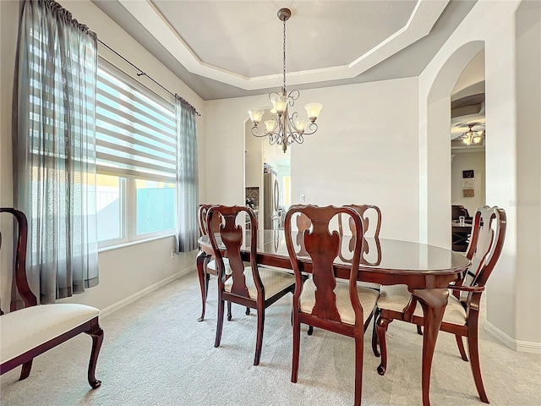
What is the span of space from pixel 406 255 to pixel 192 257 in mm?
3154

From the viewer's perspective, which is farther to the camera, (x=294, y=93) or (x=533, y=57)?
(x=294, y=93)

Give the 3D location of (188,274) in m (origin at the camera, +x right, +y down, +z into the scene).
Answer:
(-1.22, 1.07, 3.74)

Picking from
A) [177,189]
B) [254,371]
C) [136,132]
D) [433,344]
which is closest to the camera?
[433,344]

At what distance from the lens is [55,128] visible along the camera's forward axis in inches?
70.9

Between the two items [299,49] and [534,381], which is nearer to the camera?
[534,381]

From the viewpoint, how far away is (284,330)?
2.13 metres

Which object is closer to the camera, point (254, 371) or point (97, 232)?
point (254, 371)

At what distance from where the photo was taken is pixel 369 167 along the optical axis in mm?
3777

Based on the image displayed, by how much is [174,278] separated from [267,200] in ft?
11.9

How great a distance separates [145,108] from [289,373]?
309cm

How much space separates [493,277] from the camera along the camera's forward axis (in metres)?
2.07

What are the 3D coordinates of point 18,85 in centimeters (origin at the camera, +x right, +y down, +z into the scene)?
(-166, -78, 164)

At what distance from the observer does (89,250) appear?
6.78 ft

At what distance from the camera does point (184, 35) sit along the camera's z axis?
2.68 m

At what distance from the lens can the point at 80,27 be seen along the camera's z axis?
79.6 inches

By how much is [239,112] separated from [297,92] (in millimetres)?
1055

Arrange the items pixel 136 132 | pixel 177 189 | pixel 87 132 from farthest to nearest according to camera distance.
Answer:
pixel 177 189
pixel 136 132
pixel 87 132

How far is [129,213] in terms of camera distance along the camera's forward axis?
2.79m

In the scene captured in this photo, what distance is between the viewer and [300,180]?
4.05 meters

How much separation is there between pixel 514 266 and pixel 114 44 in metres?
4.03

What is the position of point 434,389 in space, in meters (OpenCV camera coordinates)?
(0.97, 1.10, 1.48)

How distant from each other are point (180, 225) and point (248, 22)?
2539mm
